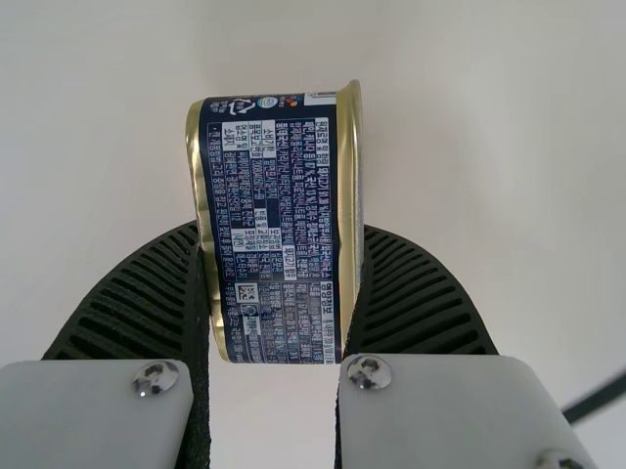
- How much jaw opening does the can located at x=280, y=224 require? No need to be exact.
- 4 centimeters
